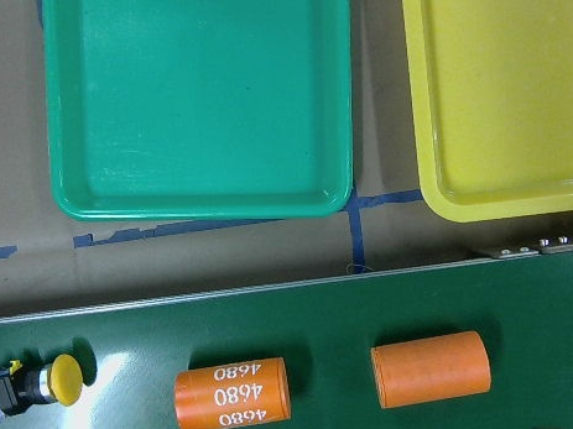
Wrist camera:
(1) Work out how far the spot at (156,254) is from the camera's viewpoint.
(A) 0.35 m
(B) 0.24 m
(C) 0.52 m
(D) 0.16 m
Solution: (C)
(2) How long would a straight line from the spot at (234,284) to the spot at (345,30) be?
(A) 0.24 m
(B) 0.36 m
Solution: (A)
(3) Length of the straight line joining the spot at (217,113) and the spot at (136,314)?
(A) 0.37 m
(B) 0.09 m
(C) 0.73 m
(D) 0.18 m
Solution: (D)
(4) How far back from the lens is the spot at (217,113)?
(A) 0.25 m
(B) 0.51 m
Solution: (B)
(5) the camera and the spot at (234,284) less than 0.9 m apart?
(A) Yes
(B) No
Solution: (A)
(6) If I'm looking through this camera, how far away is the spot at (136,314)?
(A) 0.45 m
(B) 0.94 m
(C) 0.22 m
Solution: (A)
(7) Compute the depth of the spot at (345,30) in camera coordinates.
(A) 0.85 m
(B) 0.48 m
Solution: (B)
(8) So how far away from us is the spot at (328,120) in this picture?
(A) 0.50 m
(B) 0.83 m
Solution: (A)
